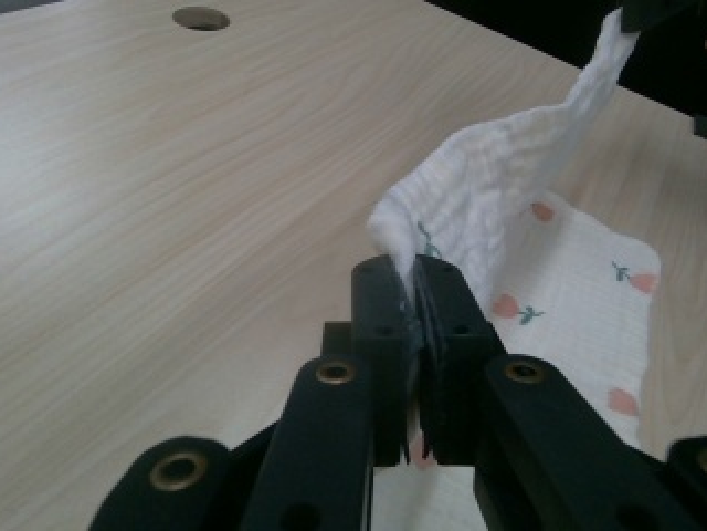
Which is nearer to us in this shot, the surface at x=104, y=133 or the surface at x=239, y=423?
The surface at x=239, y=423.
Tell me the distance between the camera and the surface at x=18, y=25. (in centimeters)
36.0 cm.
Does the fabric near x=489, y=184 or the surface at x=425, y=138 sit farther from the camera?
The surface at x=425, y=138.
